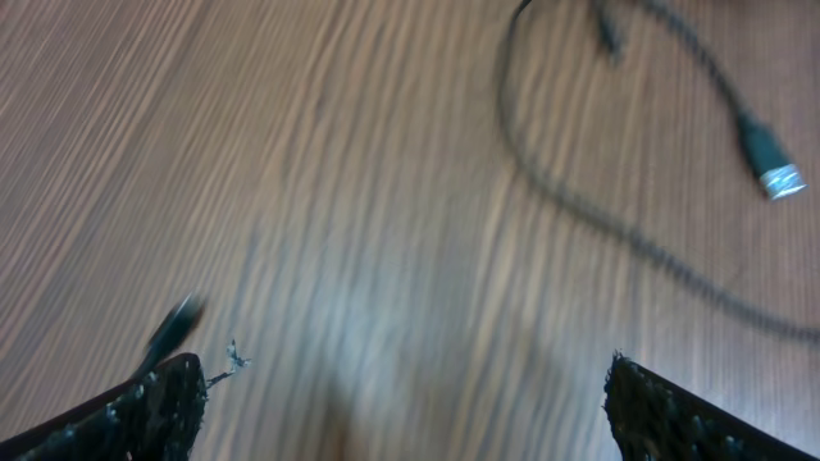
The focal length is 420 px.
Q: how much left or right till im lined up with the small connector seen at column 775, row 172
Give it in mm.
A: Something like 190 mm to the right.
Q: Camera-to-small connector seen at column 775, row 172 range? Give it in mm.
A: Maybe 215 mm.
